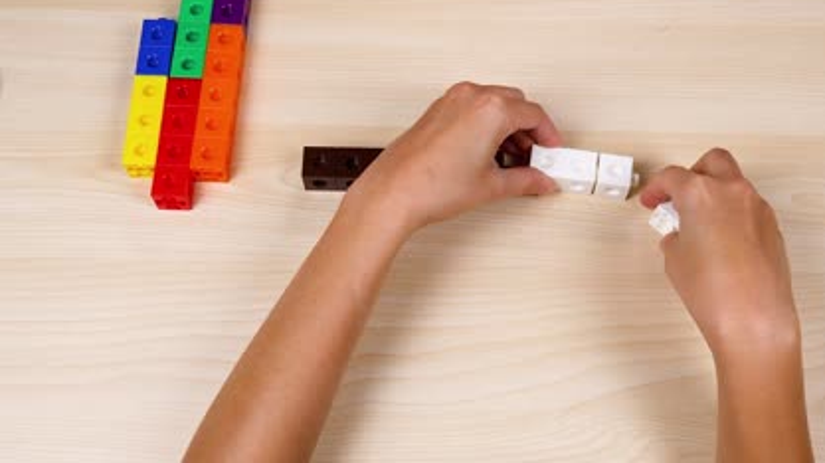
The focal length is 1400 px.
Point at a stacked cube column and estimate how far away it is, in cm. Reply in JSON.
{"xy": [149, 95], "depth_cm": 87.8}
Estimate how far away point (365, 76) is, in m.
0.895
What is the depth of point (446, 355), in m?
0.813
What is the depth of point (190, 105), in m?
0.877
